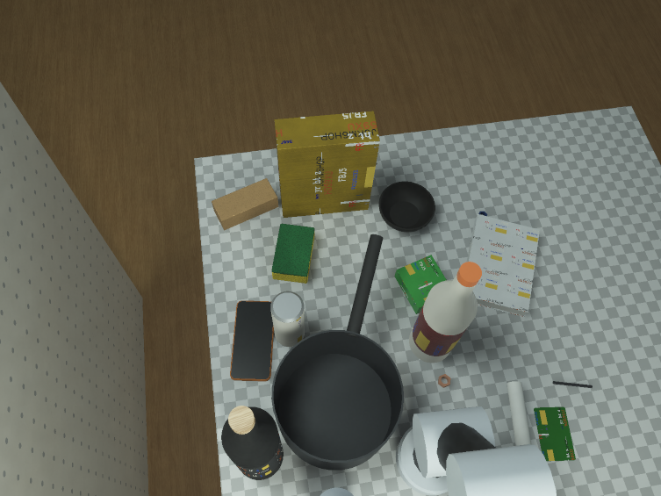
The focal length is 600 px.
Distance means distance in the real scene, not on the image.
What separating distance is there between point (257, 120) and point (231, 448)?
1.530 meters

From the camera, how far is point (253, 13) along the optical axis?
2.367m

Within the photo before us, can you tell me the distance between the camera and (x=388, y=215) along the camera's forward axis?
3.865ft

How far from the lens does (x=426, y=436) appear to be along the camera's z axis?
30.95 inches

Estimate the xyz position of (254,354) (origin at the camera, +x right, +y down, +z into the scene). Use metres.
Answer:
(-0.132, 0.183, 1.044)

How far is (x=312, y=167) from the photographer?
103.2 centimetres

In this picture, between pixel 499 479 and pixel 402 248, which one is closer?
pixel 499 479

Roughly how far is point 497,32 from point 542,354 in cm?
167.9

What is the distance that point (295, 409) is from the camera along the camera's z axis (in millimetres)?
1008

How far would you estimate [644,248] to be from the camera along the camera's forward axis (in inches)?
46.06

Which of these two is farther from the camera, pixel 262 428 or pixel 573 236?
pixel 573 236

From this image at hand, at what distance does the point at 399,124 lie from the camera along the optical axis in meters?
2.145

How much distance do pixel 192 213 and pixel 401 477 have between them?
48.58 inches

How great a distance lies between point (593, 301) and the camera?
3.665 feet

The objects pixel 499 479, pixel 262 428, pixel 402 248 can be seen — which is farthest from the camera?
pixel 402 248

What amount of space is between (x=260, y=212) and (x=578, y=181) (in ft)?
2.135

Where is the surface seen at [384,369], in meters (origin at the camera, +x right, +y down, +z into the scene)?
(0.088, 0.199, 0.992)

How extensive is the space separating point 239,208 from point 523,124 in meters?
0.638

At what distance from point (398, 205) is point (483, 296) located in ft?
0.800

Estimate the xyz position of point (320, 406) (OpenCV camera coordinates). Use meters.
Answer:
(-0.016, 0.266, 1.012)

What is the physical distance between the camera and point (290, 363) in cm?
98.7

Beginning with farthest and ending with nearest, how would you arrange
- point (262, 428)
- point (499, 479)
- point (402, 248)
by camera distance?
point (402, 248) → point (262, 428) → point (499, 479)
